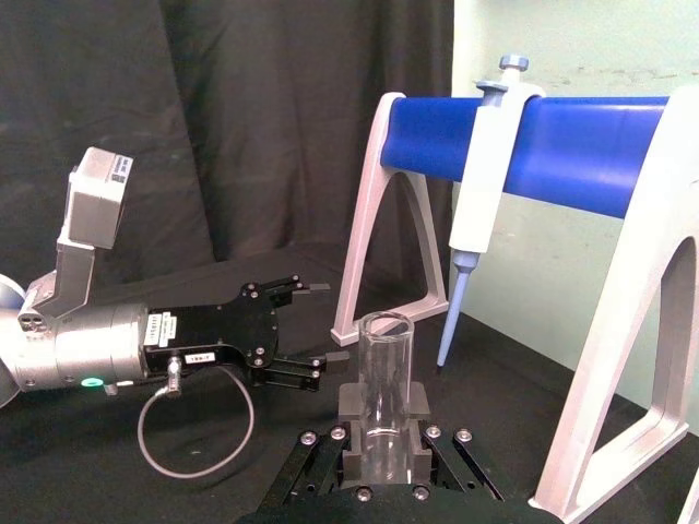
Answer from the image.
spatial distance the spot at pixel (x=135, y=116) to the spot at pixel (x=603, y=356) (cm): 65.2
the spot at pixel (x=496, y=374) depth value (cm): 45.6
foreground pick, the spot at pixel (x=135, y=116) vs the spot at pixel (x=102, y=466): spot at pixel (x=102, y=466)
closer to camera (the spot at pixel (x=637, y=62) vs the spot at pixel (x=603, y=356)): spot at pixel (x=603, y=356)
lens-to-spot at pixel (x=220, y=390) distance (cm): 43.7
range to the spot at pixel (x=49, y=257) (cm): 63.9
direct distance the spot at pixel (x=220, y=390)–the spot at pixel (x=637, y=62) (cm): 67.9
